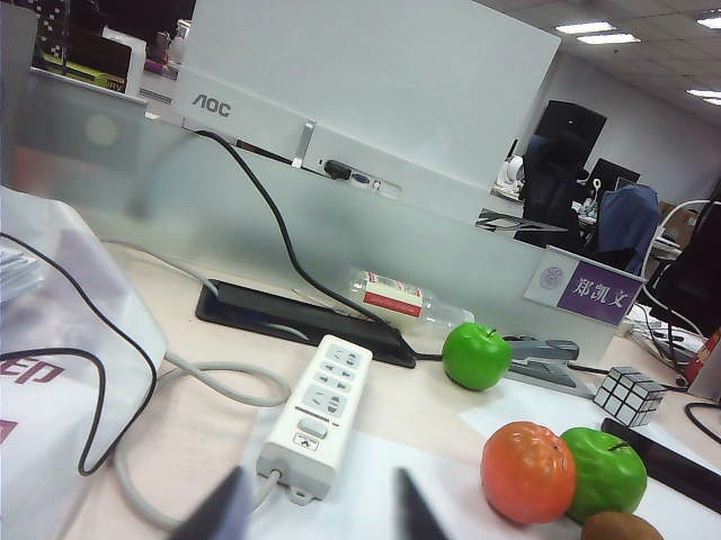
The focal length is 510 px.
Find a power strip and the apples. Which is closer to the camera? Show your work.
Power strip: at (316, 415), depth: about 40.2 cm
Apples: at (477, 356), depth: about 59.3 cm
Depths: 40.2 < 59.3
Answer: power strip
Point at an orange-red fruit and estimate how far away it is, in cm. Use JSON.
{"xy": [527, 473], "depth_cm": 39.6}
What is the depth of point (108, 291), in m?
0.422
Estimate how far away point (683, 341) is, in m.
1.112
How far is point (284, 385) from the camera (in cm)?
47.0
